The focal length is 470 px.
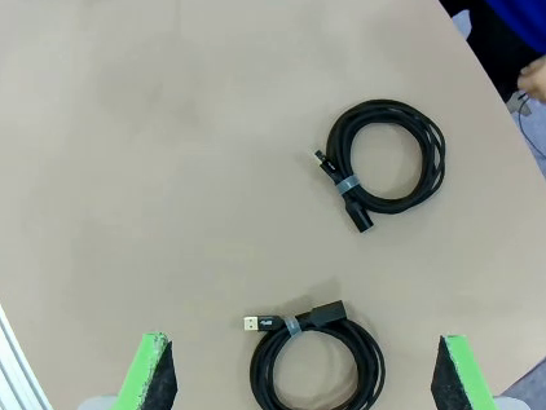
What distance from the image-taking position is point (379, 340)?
446 millimetres

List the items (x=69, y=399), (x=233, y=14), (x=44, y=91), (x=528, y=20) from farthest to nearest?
1. (x=528, y=20)
2. (x=233, y=14)
3. (x=44, y=91)
4. (x=69, y=399)

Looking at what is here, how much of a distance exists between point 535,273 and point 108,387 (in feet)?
1.568

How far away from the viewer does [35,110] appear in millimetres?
446

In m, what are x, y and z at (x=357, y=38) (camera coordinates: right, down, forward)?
(0.094, -0.190, 0.502)

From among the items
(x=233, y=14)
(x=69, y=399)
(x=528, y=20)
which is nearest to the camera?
(x=69, y=399)

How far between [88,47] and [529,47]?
2.126 ft

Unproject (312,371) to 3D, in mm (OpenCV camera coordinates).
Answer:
(38, 161, 433)

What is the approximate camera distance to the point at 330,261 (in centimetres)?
45.4

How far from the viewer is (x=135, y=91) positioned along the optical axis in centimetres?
46.2

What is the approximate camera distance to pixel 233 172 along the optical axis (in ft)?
1.505

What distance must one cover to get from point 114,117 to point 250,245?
0.624 ft

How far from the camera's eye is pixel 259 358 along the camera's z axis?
41.5 centimetres

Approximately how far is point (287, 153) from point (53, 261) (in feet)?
0.844

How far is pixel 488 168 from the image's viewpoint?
19.41 inches

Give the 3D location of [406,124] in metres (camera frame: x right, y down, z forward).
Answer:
(0.141, -0.086, 0.479)

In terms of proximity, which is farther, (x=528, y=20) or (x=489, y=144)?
(x=528, y=20)

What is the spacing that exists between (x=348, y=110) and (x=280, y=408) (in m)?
0.302

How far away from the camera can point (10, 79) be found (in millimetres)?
449

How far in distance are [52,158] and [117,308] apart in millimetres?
165

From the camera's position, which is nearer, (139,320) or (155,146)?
(139,320)

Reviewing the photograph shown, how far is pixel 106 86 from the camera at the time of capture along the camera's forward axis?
1.508ft

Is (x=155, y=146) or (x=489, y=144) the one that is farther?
(x=489, y=144)
